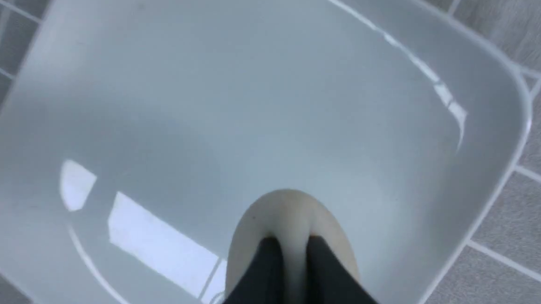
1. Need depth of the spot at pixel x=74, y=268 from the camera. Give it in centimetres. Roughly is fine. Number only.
26
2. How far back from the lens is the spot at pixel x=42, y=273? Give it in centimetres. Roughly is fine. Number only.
27
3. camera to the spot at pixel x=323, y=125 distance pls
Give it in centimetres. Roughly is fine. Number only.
21
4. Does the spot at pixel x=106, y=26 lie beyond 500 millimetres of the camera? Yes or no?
no
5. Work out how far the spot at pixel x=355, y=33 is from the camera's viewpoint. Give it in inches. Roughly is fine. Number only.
8
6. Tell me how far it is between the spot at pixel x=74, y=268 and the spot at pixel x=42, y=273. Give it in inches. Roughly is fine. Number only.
1
